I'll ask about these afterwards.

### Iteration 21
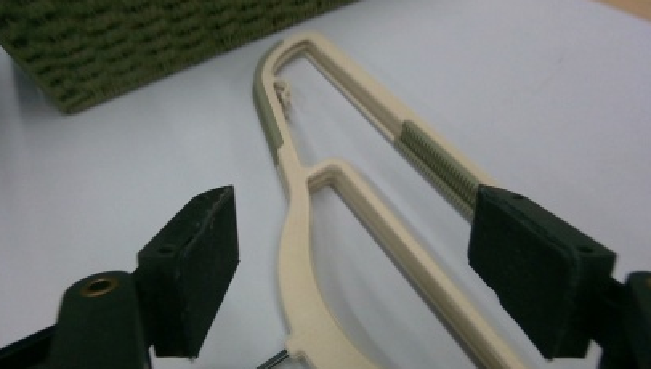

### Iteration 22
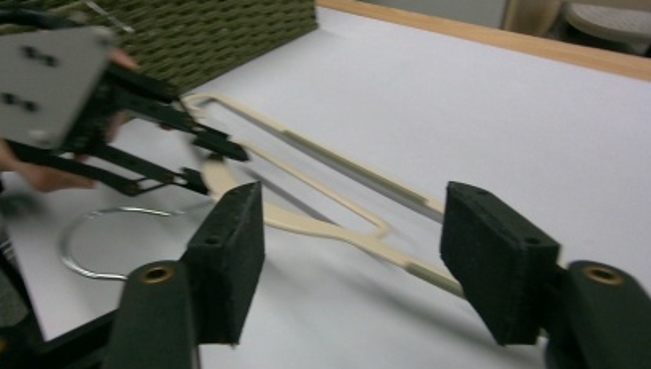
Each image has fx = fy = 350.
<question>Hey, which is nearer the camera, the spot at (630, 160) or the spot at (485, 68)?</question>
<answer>The spot at (630, 160).</answer>
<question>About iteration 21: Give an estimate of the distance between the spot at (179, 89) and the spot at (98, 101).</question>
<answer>~6.1 centimetres.</answer>
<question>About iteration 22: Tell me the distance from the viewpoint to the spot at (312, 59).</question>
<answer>~44.3 centimetres.</answer>
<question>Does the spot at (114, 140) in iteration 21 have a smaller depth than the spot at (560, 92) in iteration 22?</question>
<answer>Yes.</answer>
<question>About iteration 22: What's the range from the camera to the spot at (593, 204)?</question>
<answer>~23.9 centimetres.</answer>
